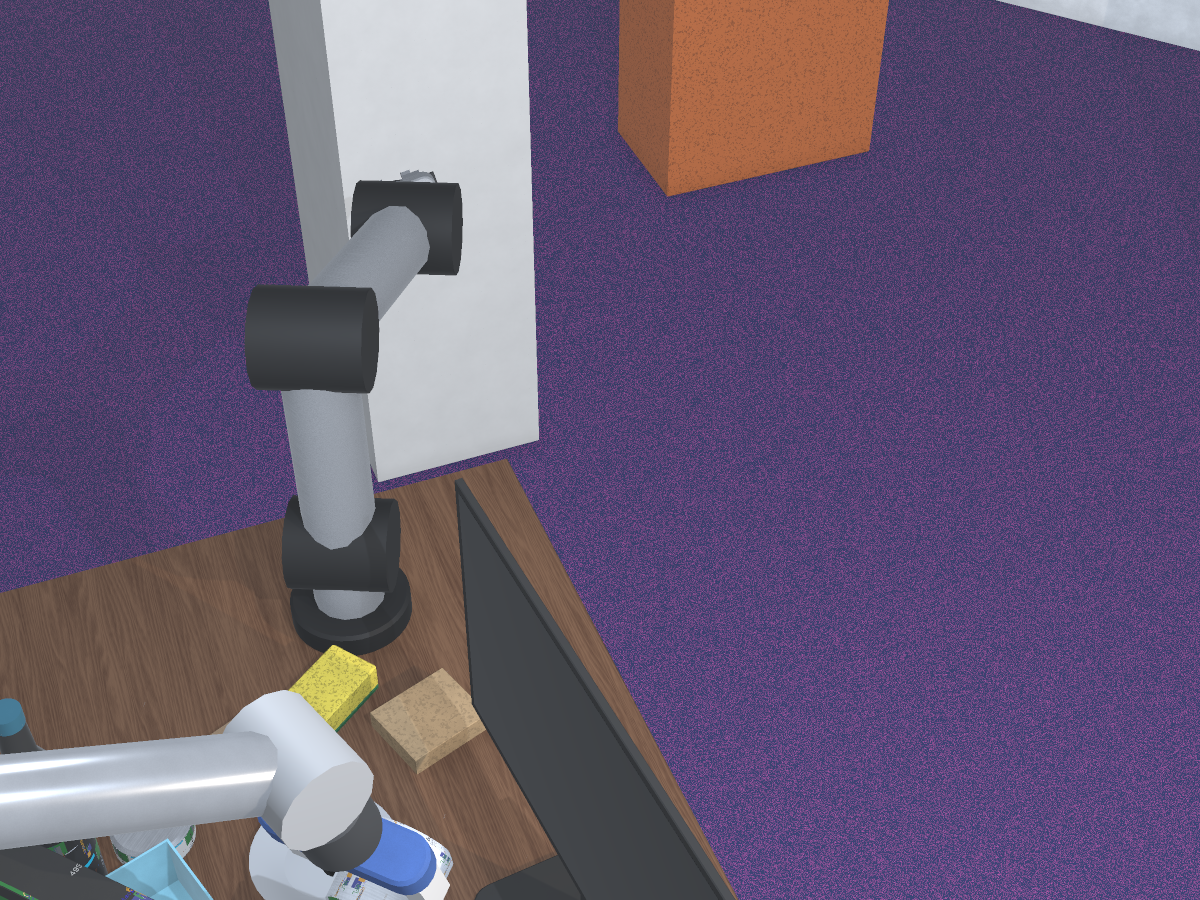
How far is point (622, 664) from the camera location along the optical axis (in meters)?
2.800

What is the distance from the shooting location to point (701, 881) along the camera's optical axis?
125.6cm

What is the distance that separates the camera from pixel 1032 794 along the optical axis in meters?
2.609

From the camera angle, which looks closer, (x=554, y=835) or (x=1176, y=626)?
(x=554, y=835)

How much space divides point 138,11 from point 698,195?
5.572 feet

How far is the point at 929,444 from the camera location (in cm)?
320.6

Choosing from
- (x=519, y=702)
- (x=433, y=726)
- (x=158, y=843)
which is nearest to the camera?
(x=519, y=702)

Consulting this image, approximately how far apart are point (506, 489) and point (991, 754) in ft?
3.302

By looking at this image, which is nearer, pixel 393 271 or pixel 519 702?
pixel 519 702

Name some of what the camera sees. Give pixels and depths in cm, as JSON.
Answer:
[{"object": "sponge", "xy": [337, 685], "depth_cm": 186.4}]

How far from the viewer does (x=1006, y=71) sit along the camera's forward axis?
4.242m

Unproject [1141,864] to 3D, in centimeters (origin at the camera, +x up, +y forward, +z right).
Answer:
(-62.6, 251.6, 81.8)

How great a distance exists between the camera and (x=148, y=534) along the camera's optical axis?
3021 mm

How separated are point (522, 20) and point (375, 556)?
1.091 metres

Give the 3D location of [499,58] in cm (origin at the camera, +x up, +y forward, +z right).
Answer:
(61.8, 262.9, -15.9)

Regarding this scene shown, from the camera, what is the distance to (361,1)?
8.128 feet

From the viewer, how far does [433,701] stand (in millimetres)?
1863

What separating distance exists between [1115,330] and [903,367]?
1.555 ft
